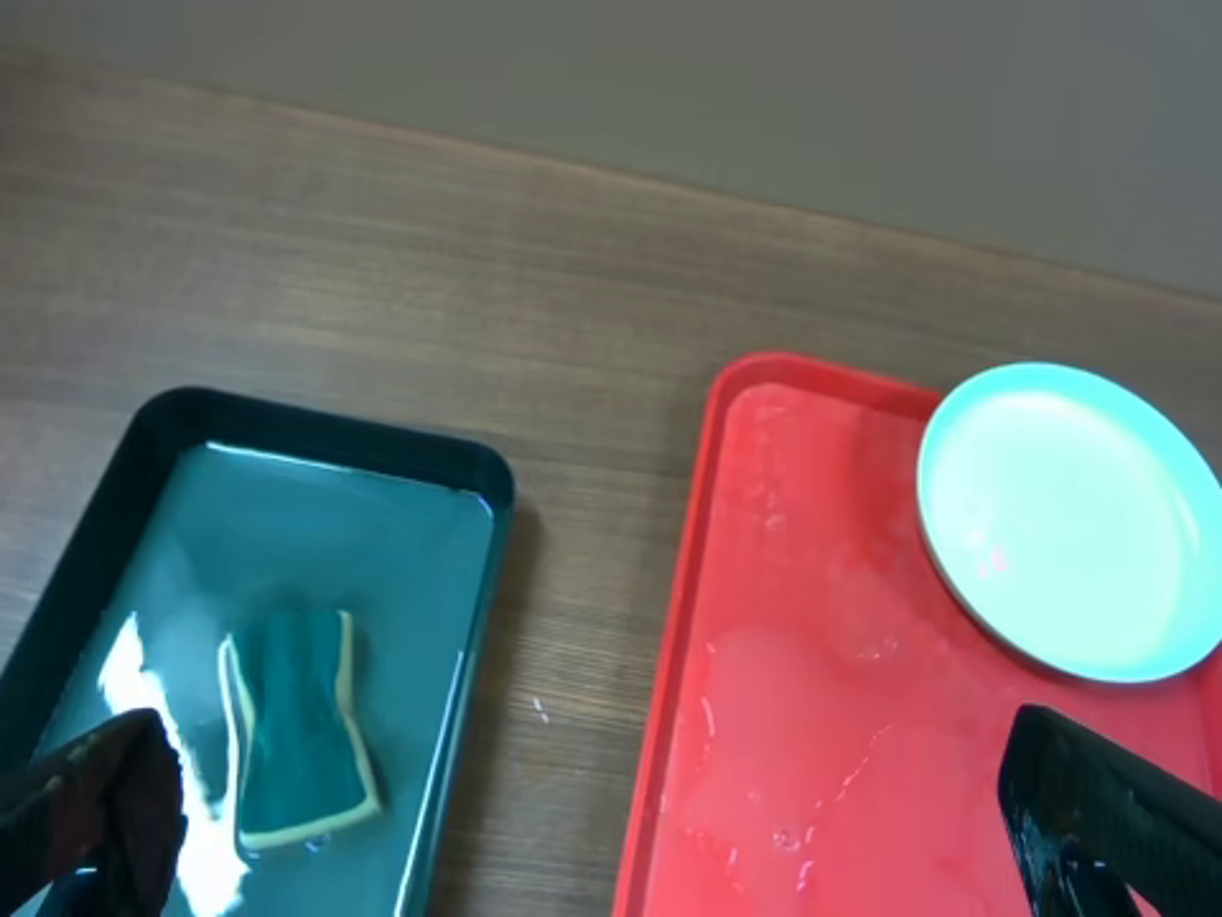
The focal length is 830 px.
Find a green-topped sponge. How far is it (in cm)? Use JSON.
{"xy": [304, 793], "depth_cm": 32.8}
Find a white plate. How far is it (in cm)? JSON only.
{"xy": [1075, 508], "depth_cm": 47.5}
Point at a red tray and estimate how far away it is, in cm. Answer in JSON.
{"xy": [836, 691], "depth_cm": 40.6}
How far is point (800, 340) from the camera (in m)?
0.522
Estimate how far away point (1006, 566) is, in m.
0.450
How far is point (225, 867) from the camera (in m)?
0.335
